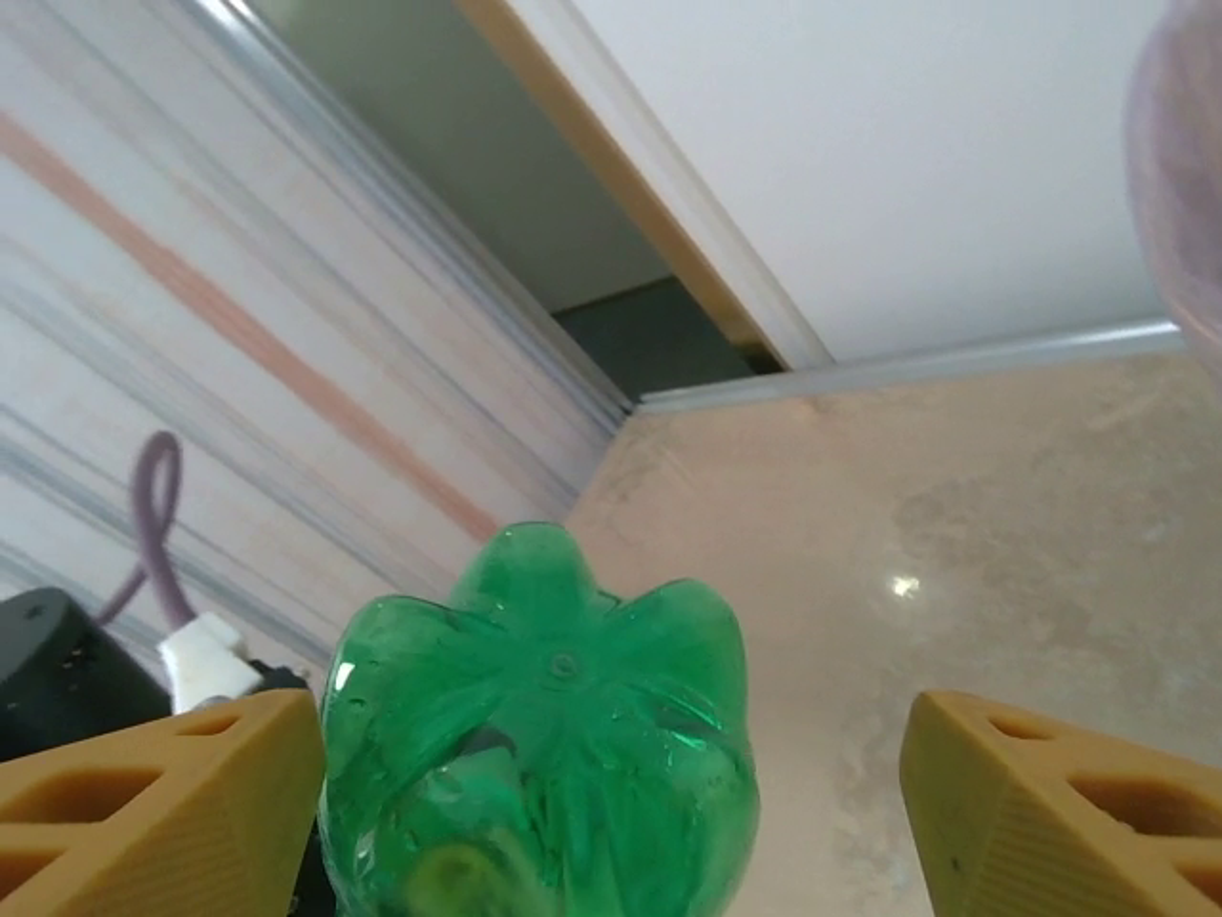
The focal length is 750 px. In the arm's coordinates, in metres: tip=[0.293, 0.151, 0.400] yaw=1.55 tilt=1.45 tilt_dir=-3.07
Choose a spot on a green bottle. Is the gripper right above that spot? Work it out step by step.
Green bottle: at (541, 749)
Where the gripper would land: (677, 775)
Gap right in the image ≈ -0.012 m
Gap up in the image ≈ 0.002 m
Image right, in the arm's axes = (cos(yaw), sin(yaw)) = (cos(1.55), sin(1.55)) = (0.021, 1.000)
Image up, in the arm's axes = (-sin(yaw), cos(yaw)) = (-1.000, 0.021)
Move = gap right × image right + gap up × image up = -0.012 × (0.021, 1.000) + 0.002 × (-1.000, 0.021) = (-0.002, -0.012) m
Target = tip + move = (0.293, 0.151) + (-0.002, -0.012) = (0.291, 0.139) m
Length of the move = √((-0.002)² + (-0.012)²) = 0.012 m
Lined up (within 0.02 m)? 0.012 < 0.02, so yes
